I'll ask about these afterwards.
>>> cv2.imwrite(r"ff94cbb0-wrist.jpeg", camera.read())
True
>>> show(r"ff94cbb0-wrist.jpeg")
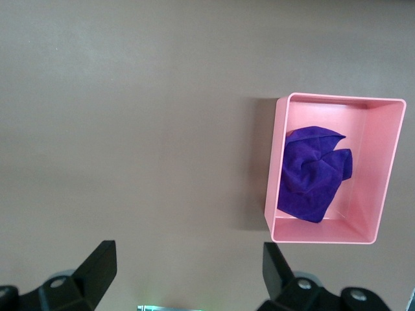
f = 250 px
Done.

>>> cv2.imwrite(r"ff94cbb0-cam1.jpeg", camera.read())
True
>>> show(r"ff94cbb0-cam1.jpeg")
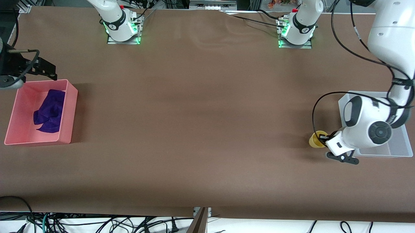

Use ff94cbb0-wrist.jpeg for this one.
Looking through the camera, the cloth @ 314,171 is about 59.0cm away.
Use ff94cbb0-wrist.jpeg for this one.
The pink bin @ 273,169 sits 57.5cm from the camera.
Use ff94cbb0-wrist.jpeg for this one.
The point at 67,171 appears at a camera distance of 59.8cm.
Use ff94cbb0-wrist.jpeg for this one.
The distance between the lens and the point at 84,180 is 60.5cm.
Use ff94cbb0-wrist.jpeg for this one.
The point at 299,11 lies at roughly 54.2cm from the camera.
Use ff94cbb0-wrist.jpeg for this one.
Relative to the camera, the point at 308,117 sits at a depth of 59.4cm.
